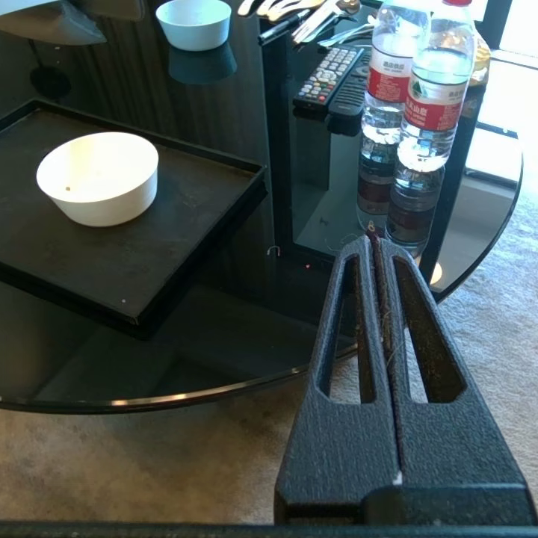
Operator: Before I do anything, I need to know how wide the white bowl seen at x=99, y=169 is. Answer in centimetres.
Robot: 12.0
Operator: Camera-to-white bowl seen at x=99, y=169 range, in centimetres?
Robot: 54.4
